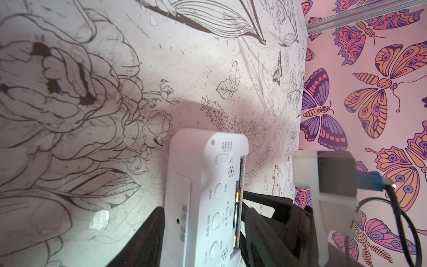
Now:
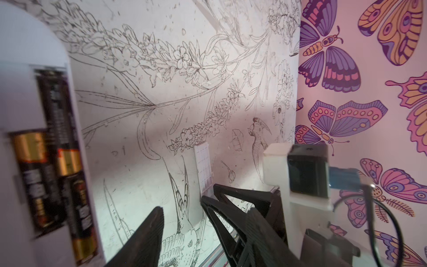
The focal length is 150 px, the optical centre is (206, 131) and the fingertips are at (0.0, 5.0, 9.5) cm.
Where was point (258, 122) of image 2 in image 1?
[277, 169]
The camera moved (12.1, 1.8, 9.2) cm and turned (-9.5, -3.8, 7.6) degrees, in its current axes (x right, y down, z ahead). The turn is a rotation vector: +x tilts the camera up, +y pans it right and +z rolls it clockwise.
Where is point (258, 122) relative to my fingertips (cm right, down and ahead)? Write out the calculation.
Match in image 1: (277, 169)
Lens distortion: small
With the camera's turn undone = (277, 169) rotated by (9.5, 3.8, -7.6) degrees = (291, 134)
Parallax in x = 291 - 258 = 33 px
Pixels from centre = 291 - 206 = 85 px
Depth = (focal length × move right - pixels from centre × move ahead) / parallax = (150 × 12.1 - 85 × 9.2) / 33 = (1815 - 782) / 33 = 1033 / 33 = 31.3 cm
Right of the camera ≈ 10.9 cm
Down from the camera ≈ -1.6 cm
From the fingertips = (right, down, depth) - fingertips = (10.9, -1.6, 31.3) - (0.0, 5.0, 9.5) = (10.9, -6.6, 21.8) cm
Between the fingers? no
